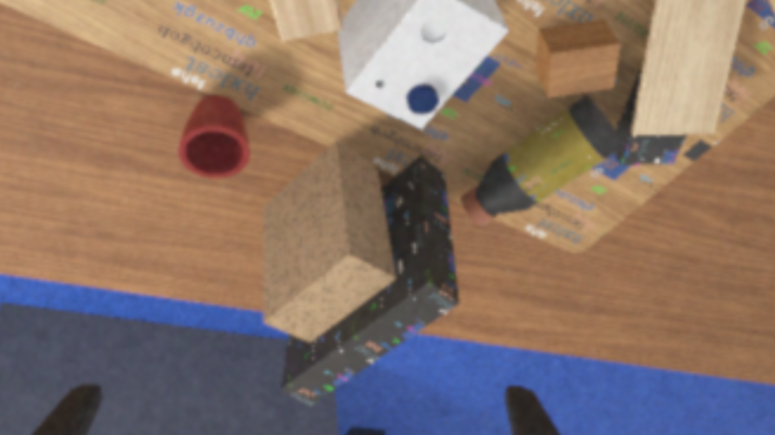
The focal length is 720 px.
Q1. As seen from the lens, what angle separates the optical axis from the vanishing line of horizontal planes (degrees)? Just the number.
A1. 42

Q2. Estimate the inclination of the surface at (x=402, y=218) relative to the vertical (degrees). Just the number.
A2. 10

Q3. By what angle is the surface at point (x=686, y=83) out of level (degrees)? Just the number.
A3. 18

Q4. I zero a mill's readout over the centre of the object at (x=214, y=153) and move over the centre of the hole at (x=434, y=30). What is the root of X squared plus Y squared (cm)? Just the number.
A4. 17.6

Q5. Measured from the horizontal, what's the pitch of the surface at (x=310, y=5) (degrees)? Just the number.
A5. 0

